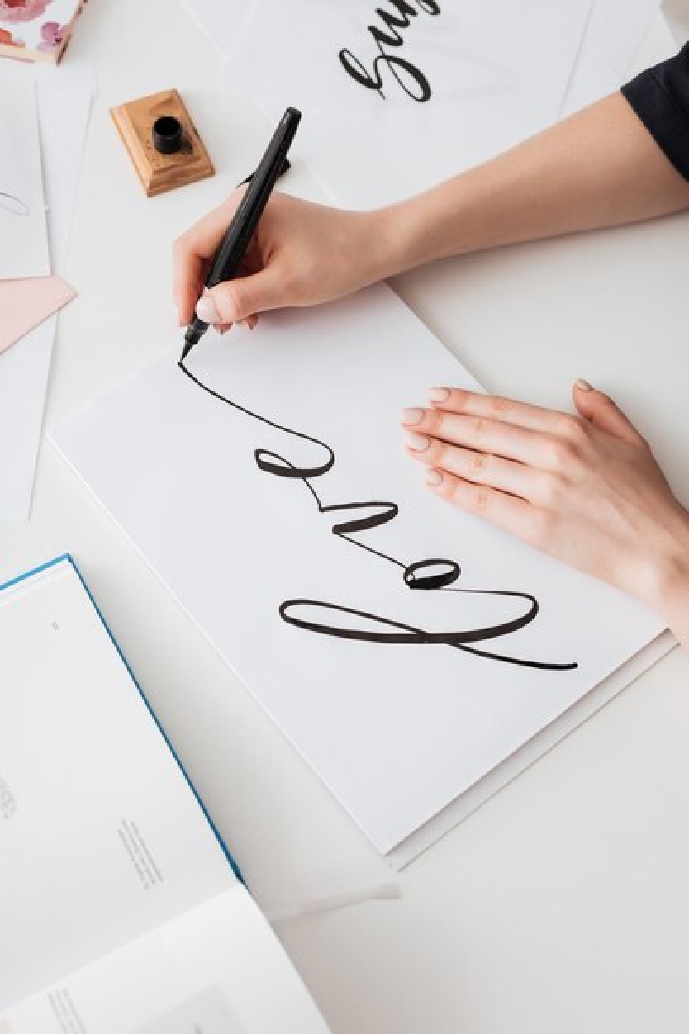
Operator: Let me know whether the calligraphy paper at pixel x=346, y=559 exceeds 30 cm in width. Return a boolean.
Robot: false
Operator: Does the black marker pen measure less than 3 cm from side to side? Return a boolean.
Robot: true
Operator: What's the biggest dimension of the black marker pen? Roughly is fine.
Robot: 14 cm
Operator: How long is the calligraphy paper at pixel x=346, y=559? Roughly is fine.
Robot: 27 cm
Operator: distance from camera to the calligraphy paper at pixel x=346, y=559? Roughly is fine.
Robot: 75 cm
